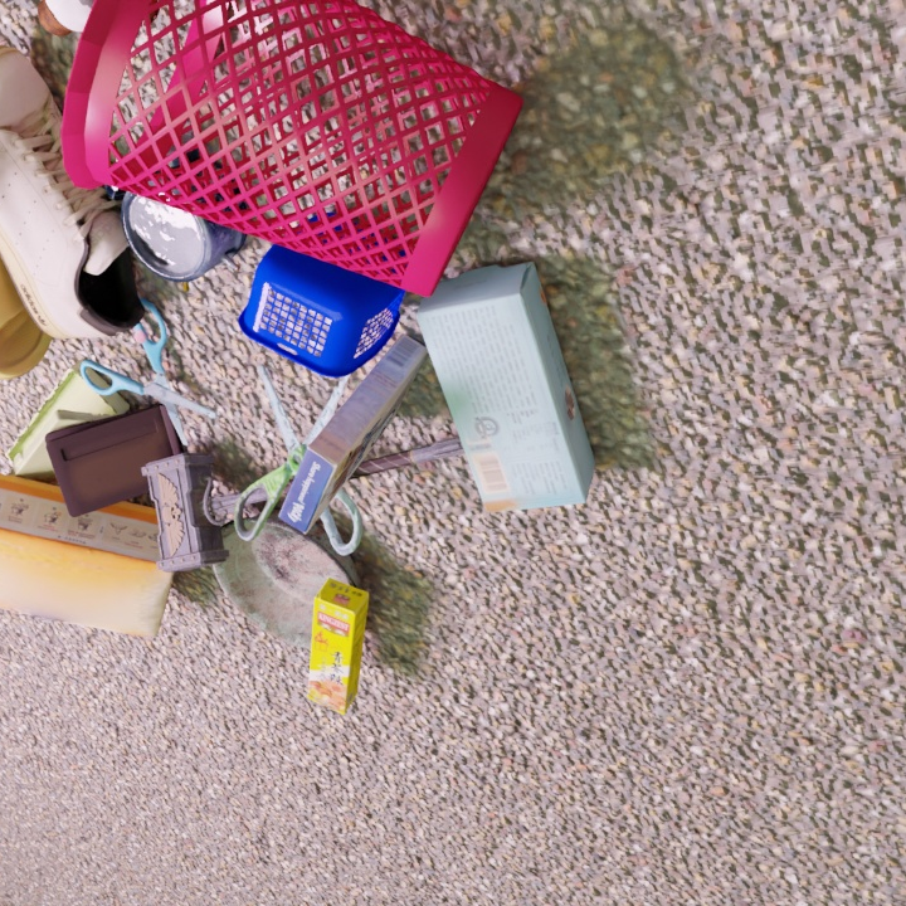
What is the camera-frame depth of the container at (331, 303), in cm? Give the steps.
Edge pixels: (251, 286), (392, 336)
Real size across the line of sight ≈ 10.2 cm
Apparent size = sqrt((392 - 251)^2 + (336 - 286)^2) = 150 px
Focal length ≈ 1150 px
Distance from the camera = focal length * real size / apparent size = 1150 * 10.2 / 150 = 78.2 cm
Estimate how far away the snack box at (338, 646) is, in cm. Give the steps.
Edge pixels: (344, 582), (327, 708)
Real size across the line of sight ≈ 11.3 cm
Apparent size = sqrt((344 - 327)^2 + (708 - 582)^2) = 127 px
Distance from the camera = focal length * real size / apparent size = 1150 * 11.3 / 127 = 102.3 cm
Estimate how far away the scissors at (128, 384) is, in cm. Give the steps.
Edge pixels: (132, 331), (217, 415)
Real size across the line of sight ≈ 10.3 cm
Apparent size = sqrt((217 - 132)^2 + (415 - 331)^2) = 120 px
Distance from the camera = focal length * real size / apparent size = 1150 * 10.3 / 120 = 98.7 cm
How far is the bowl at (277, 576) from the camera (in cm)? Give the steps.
Edge pixels: (212, 567), (358, 584)
Real size across the line of sight ≈ 13.4 cm
Apparent size = sqrt((358 - 212)^2 + (584 - 567)^2) = 147 px
Distance from the camera = focal length * real size / apparent size = 1150 * 13.4 / 147 = 104.8 cm
